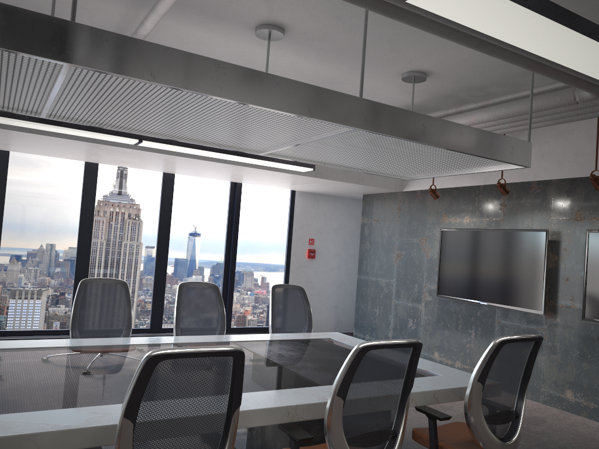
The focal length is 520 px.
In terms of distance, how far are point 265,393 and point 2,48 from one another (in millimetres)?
2064

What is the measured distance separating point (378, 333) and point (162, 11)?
20.1 feet

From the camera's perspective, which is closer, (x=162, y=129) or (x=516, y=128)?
(x=162, y=129)

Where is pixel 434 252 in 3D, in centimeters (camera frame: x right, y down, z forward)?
(193, 40, 741)

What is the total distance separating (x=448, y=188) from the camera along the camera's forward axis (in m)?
7.28

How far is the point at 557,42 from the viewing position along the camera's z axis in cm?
209

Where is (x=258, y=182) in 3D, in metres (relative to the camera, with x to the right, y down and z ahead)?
(-0.66, -0.68, 8.28)

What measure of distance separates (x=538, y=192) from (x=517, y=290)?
1170 millimetres

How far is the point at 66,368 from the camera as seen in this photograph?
9.95 feet

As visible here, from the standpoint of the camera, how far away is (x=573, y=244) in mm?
5664

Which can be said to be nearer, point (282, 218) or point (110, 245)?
point (110, 245)

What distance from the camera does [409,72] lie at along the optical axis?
5.08m

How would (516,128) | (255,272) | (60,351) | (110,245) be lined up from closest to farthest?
(60,351)
(516,128)
(110,245)
(255,272)

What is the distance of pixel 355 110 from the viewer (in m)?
3.13

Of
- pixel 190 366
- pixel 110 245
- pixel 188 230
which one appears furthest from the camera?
pixel 188 230

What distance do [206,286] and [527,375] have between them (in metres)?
2.83

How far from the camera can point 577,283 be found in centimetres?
559

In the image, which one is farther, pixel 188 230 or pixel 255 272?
pixel 255 272

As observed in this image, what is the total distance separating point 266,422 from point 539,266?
4.40 meters

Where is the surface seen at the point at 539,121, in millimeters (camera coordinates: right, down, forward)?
(2090, -901, 4526)

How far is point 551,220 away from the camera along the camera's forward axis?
5.91m

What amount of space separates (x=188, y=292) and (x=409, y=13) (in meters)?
3.05

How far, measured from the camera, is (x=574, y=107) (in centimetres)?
409
